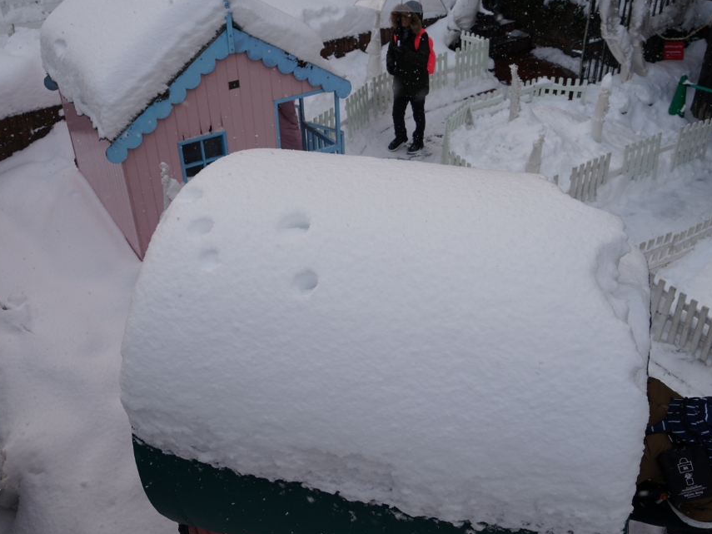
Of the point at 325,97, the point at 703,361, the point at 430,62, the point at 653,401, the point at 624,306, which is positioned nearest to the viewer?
the point at 624,306

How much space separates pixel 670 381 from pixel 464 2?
33.8 ft

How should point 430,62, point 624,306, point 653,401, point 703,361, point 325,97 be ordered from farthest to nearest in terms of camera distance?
point 325,97
point 430,62
point 703,361
point 653,401
point 624,306

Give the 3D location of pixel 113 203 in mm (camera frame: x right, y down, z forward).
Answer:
(-2903, -755, 7864)

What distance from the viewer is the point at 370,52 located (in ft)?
39.7

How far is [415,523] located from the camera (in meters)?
3.24

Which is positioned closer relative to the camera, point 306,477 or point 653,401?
point 306,477

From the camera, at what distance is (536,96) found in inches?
492

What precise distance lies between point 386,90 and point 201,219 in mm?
9092

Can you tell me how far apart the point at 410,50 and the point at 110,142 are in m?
5.29

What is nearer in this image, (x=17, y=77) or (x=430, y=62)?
(x=17, y=77)

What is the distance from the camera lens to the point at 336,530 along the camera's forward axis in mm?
3446

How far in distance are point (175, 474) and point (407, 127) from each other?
30.3 ft

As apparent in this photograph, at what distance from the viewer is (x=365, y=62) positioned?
13.9 metres

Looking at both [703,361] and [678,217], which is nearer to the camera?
[703,361]

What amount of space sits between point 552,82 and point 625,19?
3.19 metres

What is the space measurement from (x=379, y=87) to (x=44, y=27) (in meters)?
5.60

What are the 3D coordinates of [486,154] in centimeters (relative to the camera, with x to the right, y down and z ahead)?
(209, -179, 1068)

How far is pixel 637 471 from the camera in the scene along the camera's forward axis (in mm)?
2844

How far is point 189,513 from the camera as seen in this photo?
374 cm

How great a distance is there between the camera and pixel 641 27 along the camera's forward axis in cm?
1296

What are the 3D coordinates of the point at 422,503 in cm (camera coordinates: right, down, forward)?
(32, 112, 312)

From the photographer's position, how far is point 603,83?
10.2 metres
